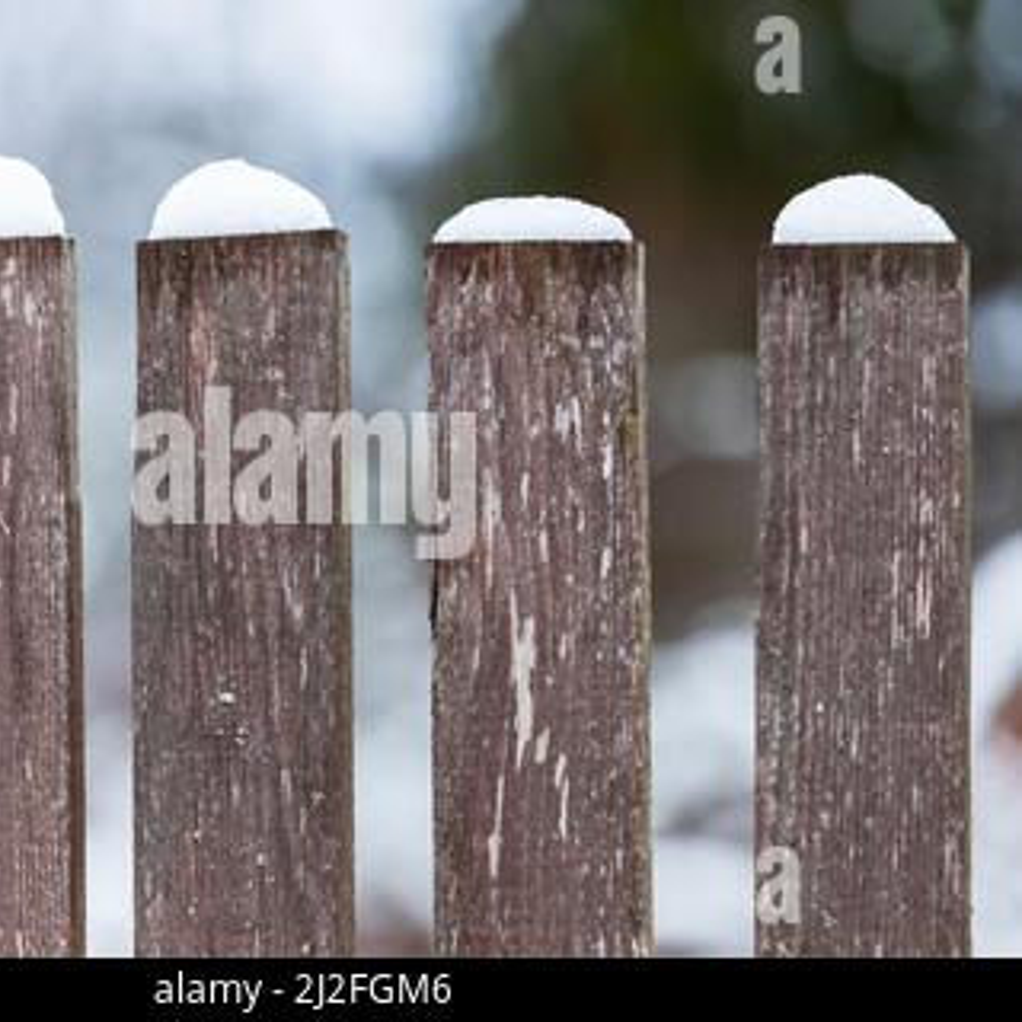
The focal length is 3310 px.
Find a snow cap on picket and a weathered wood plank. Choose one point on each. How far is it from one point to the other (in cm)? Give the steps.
Snow cap on picket: at (534, 221), depth ≈ 137.1 cm
Weathered wood plank: at (244, 621), depth ≈ 138.4 cm
Offset across the image ≈ 20.5 cm
Depth offset = 138.4 - 137.1 = 1.3 cm
Distance = sqrt(offset across the image^2 + depth offset^2) = sqrt(20.5^2 + 1.3^2) = 20.5 cm
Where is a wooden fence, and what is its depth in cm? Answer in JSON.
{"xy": [273, 605], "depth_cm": 138.3}
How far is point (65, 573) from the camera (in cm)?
139.9
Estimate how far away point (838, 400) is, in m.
1.37
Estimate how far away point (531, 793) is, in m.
1.38
